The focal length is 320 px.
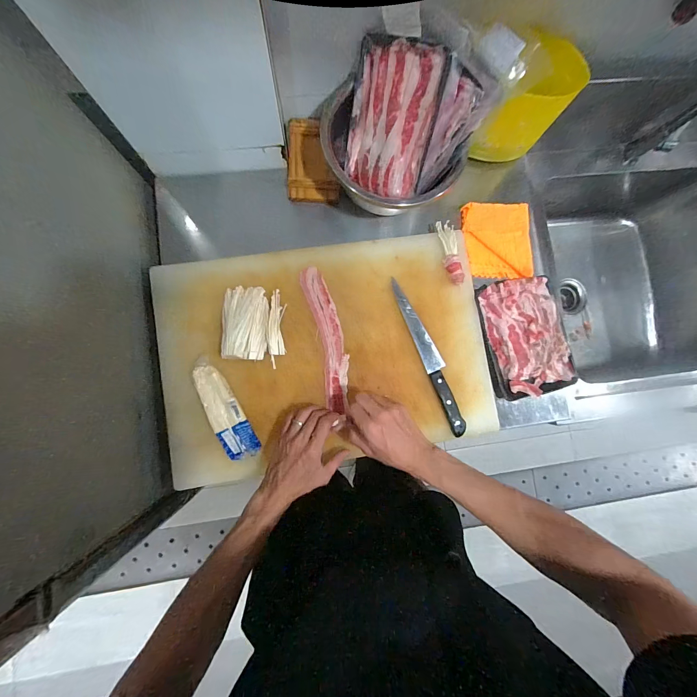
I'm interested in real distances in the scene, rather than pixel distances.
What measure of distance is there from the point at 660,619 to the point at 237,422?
1.814 ft

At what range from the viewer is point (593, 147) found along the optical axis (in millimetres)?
749

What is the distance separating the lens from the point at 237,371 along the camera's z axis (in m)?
0.56

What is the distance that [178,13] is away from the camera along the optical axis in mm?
419

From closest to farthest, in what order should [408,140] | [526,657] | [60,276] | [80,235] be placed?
[526,657] → [60,276] → [80,235] → [408,140]

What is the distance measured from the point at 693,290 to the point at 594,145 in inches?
21.12

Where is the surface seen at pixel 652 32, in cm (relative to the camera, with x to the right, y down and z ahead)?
(51.7, -53.8, 55.1)

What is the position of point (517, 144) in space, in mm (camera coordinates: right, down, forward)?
(339, -410, 650)

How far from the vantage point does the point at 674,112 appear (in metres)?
0.68

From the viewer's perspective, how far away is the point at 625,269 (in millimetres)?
998

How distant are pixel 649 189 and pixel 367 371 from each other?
3.693 ft

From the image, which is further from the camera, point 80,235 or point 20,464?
point 80,235

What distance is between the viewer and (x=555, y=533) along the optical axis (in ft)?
1.18

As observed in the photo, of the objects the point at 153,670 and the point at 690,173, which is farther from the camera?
the point at 690,173

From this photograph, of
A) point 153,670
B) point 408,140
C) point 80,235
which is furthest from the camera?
point 408,140

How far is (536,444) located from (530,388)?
942 millimetres

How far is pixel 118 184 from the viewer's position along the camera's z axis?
536mm

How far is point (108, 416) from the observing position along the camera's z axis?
471 millimetres

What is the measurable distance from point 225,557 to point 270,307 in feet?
1.25

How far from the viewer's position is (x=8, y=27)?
37.5 centimetres

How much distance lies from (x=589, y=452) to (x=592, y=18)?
4.780 ft

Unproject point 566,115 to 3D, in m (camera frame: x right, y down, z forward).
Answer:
(0.454, -0.486, 0.674)

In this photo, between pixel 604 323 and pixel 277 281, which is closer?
pixel 277 281
